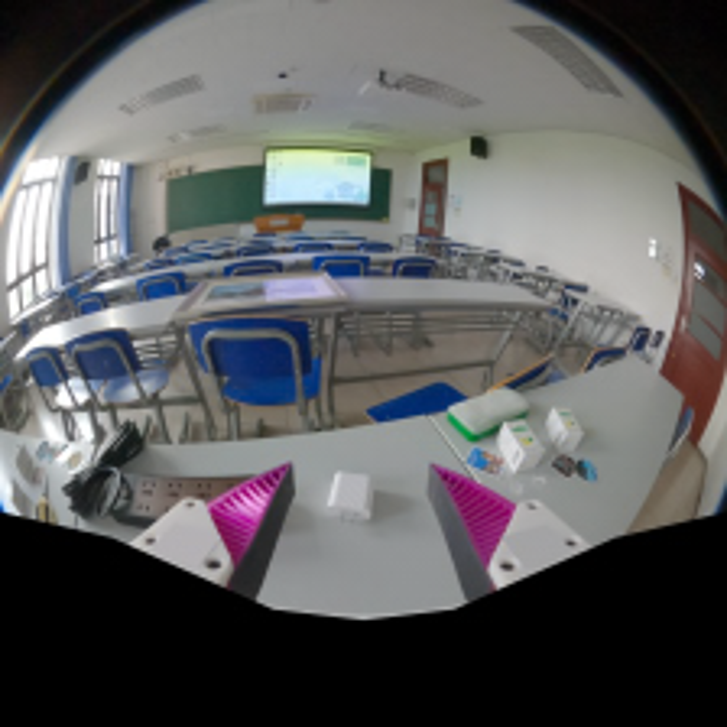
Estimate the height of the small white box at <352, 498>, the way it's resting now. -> about 1.0 in
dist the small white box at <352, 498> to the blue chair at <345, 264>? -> about 65.3 in
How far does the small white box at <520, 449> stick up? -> about 1.8 in
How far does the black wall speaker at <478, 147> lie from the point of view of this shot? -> about 143.0 in
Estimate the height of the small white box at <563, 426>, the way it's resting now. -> about 1.8 in
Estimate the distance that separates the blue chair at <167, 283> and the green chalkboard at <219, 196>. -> about 207.0 in
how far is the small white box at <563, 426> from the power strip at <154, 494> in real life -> about 24.0 in
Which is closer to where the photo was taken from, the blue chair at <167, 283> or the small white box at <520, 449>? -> the small white box
